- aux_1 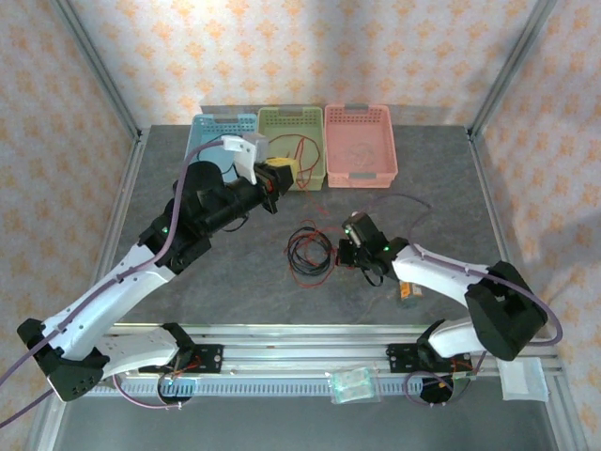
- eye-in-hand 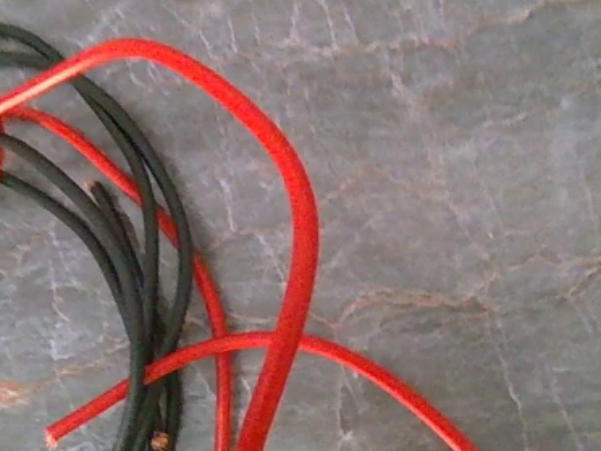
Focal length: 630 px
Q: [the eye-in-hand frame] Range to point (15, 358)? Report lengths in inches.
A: Its depth is about 6.0 in.
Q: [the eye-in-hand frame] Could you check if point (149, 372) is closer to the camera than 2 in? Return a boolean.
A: false
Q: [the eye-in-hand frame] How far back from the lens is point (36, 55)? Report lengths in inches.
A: I'd estimate 6.3 in.
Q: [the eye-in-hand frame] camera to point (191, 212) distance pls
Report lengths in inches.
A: That's 5.8 in.
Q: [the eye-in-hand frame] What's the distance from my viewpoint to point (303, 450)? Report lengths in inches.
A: 5.2 in from the camera.
